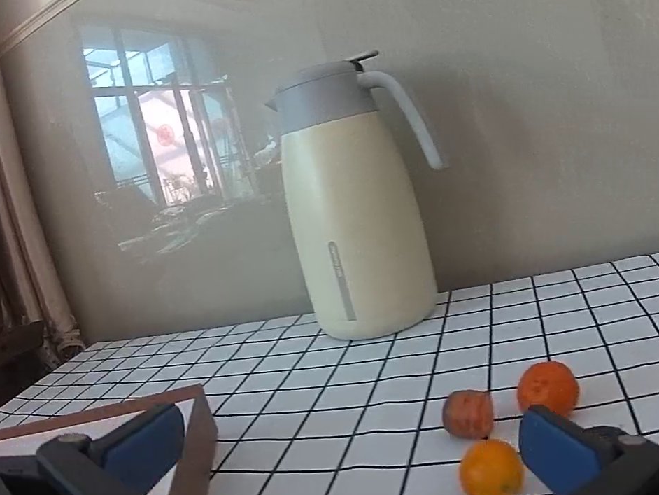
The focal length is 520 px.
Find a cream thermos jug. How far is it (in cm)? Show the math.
Position in the image: (348, 190)
Edge pixels: (337, 62), (398, 329)
Apparent size = √((398 − 337)² + (329 − 62)²) = 274 px
Actual size ≈ 26.6 cm
Distance = focal length × actual size ÷ apparent size = 520 × 26.6 ÷ 274 = 50.5 cm
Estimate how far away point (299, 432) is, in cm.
37.9
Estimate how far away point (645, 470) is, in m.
0.07
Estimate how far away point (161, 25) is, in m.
0.62
